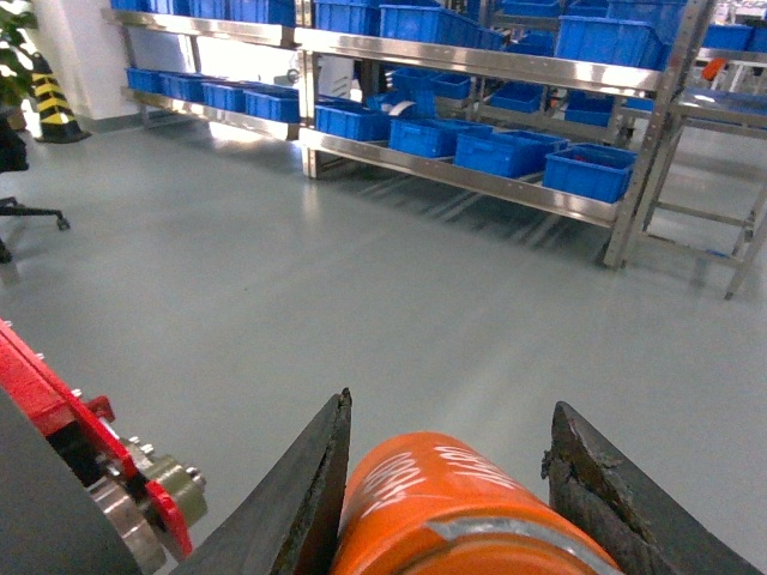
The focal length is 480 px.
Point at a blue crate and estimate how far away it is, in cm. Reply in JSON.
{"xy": [590, 170], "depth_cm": 215.9}
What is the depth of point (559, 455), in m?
0.092
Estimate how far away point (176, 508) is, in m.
0.398
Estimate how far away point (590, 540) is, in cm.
7.7
